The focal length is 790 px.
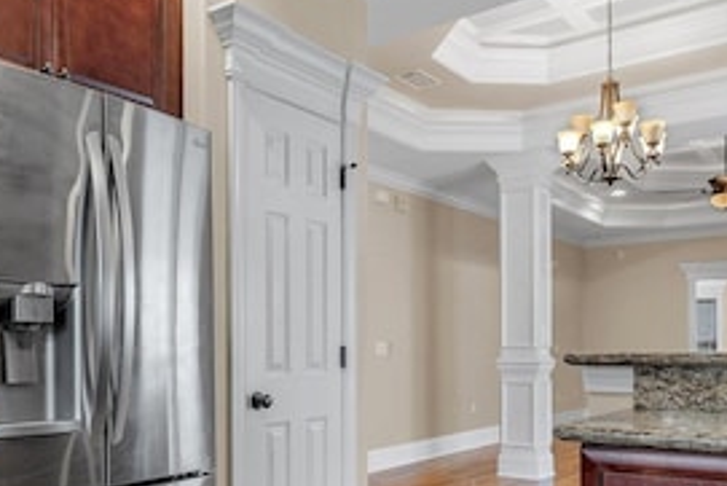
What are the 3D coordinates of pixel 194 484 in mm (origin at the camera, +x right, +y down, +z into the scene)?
(-517, 735, 2289)

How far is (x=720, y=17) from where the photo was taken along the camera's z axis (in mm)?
5298

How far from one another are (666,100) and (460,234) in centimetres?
270

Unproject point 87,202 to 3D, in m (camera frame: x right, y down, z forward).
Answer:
(-0.74, -0.10, 2.07)

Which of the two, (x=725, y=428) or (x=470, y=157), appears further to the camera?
(x=470, y=157)

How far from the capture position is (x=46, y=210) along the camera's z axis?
1.97m

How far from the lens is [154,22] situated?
268cm

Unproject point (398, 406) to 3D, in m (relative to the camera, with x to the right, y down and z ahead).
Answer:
(0.29, 1.48, 7.02)

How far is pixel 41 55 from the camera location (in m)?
2.29

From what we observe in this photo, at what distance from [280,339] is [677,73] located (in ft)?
13.4

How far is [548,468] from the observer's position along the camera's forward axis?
660 cm

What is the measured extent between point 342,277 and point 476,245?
5.53 m

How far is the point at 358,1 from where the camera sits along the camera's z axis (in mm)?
3719

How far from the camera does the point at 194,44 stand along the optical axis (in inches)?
111

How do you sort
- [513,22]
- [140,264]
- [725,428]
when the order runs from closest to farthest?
[725,428] < [140,264] < [513,22]

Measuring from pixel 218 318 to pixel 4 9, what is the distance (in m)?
1.15

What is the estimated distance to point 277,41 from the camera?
3.02m

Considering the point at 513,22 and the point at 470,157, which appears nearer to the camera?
the point at 513,22

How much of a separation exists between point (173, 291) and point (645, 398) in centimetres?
138

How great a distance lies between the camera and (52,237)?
197cm

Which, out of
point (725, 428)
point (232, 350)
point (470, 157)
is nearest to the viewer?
point (725, 428)

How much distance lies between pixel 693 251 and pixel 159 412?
10592 millimetres

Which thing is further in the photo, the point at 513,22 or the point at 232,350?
the point at 513,22
